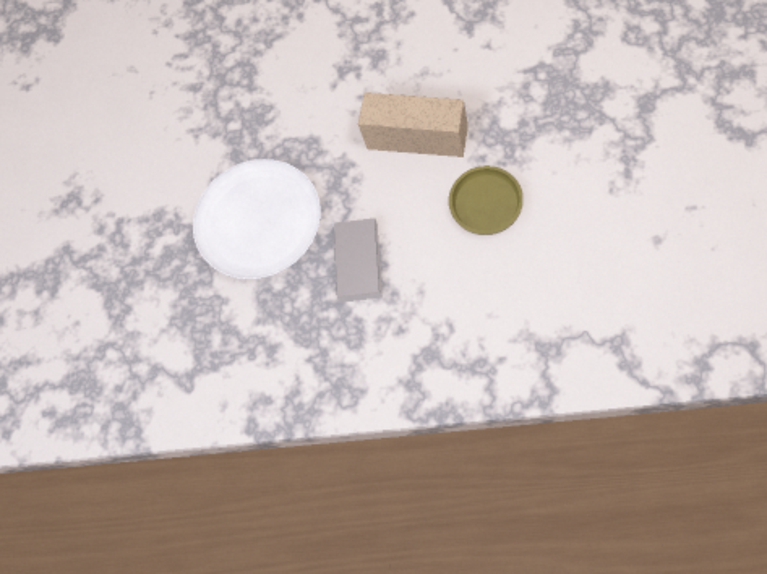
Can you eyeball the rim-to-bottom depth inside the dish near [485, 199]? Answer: about 1.0 centimeters
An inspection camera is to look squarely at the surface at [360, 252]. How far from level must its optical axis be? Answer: about 90°
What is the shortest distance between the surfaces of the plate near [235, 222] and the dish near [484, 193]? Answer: about 14.1 centimeters
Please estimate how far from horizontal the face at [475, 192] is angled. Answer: about 0°
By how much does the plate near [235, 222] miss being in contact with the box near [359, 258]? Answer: about 1.7 centimeters
